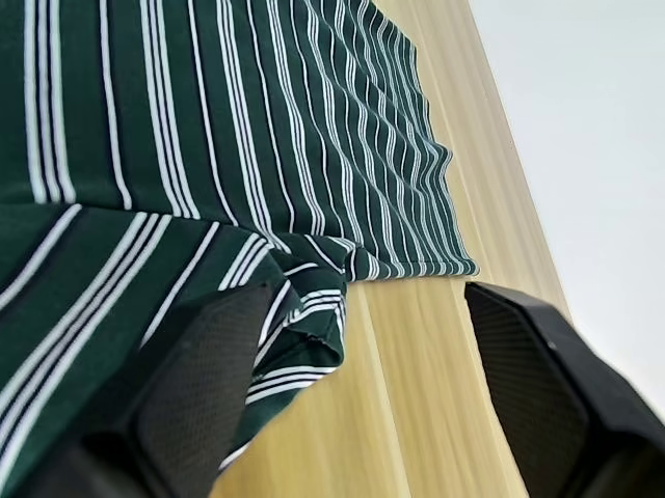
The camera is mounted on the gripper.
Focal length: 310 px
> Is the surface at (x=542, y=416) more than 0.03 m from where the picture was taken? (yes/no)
yes
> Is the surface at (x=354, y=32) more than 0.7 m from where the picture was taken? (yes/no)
no
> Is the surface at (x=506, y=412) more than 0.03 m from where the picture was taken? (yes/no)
yes
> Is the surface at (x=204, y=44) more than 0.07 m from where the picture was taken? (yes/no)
yes
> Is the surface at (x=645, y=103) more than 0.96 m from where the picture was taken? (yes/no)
no
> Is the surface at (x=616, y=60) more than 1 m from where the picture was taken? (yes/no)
no
